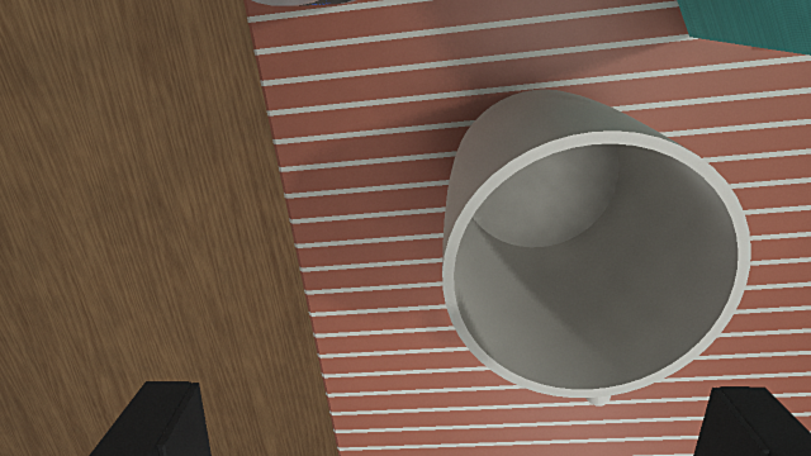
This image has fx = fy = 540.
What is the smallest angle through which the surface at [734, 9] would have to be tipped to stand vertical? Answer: 0 deg
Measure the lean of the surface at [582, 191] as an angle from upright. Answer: 90 deg
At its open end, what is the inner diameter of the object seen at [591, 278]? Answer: 9 cm
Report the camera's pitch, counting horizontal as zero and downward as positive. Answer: 67 deg
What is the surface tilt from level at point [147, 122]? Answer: 0 deg
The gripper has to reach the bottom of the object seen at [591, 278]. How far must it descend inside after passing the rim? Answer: 11 cm
